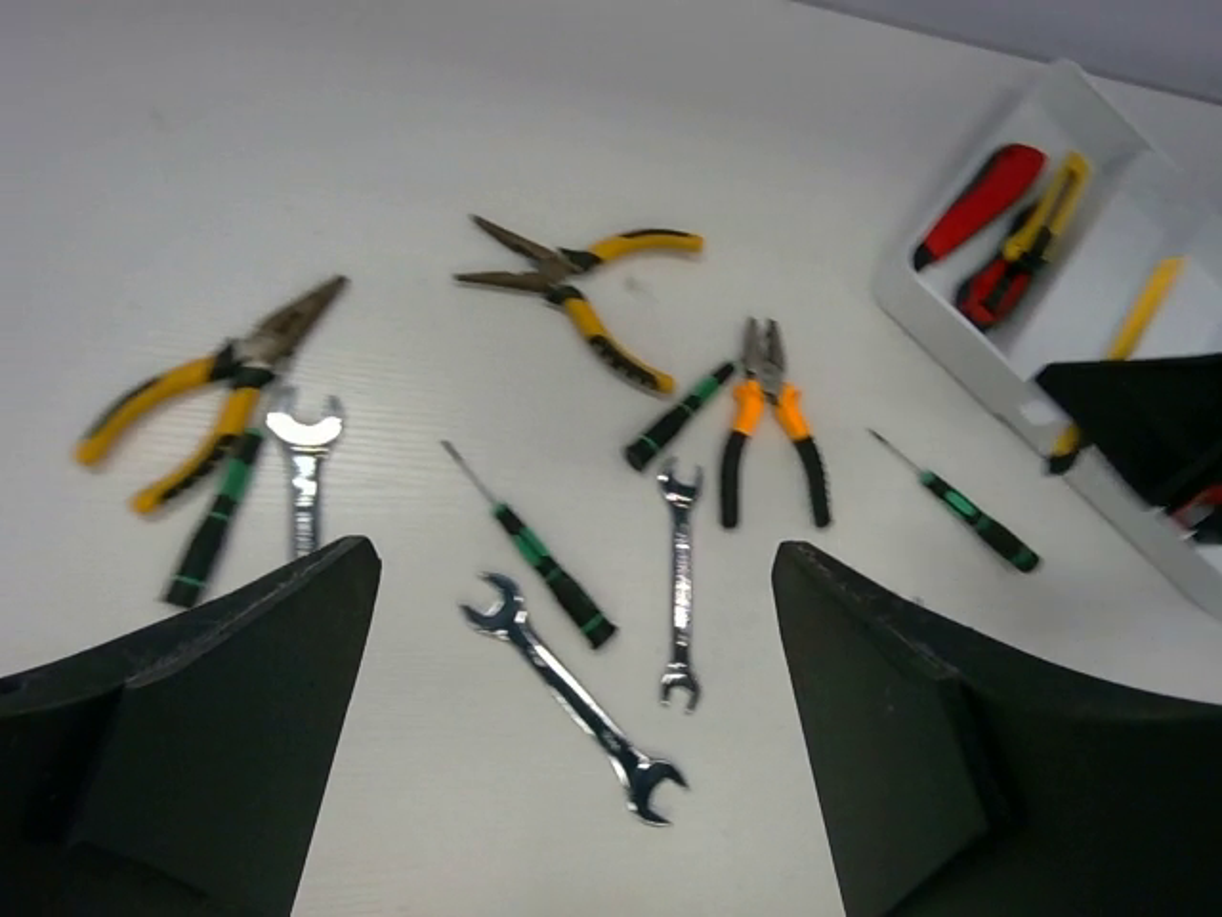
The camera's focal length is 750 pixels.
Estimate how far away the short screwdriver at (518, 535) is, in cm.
42.2
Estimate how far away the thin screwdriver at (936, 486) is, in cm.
49.8
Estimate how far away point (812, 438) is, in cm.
47.8
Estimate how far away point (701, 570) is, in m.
0.449
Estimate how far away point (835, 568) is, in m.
0.124
